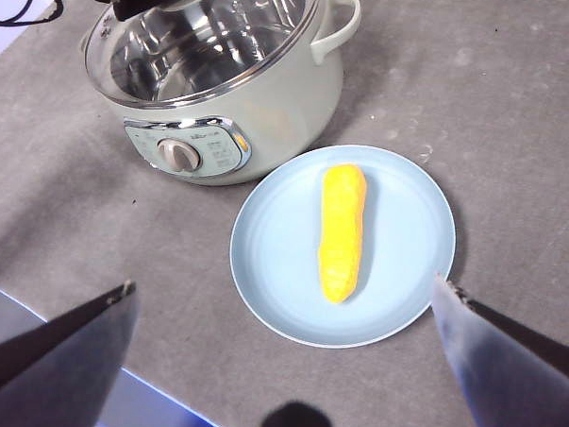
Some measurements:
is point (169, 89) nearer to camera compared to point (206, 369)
No.
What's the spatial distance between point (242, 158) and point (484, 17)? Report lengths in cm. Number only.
34.7
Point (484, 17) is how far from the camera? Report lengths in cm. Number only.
50.5
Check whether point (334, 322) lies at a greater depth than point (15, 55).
No.
